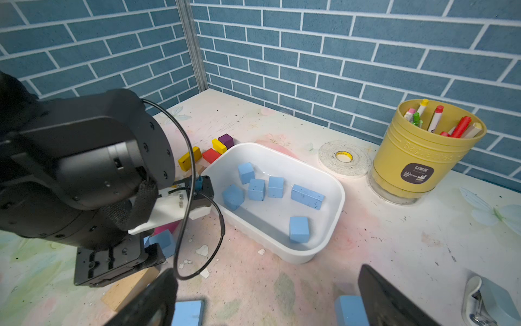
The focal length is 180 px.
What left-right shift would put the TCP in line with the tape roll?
19 cm to the right
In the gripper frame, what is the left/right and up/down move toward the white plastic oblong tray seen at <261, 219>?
1 cm to the left / 15 cm down
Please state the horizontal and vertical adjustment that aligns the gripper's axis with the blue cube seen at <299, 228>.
6 cm to the right / 13 cm down
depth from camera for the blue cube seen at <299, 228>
31 cm
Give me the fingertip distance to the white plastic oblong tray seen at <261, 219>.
26 cm
